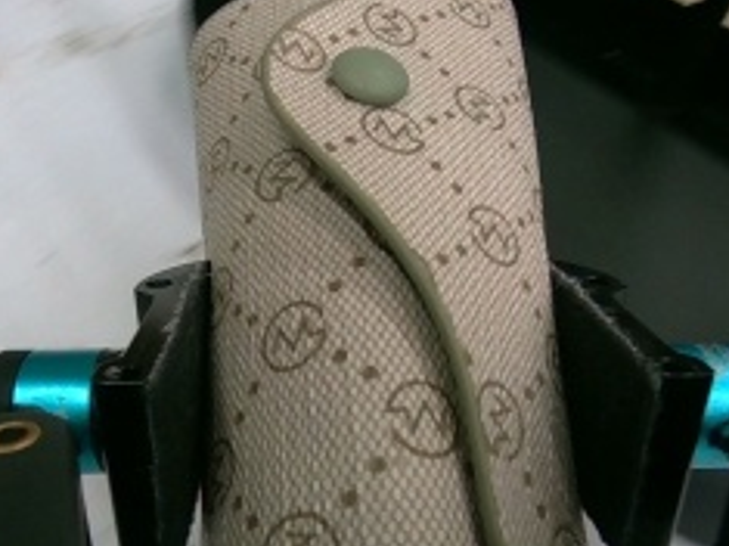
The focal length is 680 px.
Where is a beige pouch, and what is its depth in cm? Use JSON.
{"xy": [395, 535], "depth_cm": 7.7}
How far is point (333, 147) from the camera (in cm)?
9.2
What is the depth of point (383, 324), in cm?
8.5
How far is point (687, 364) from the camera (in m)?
0.08
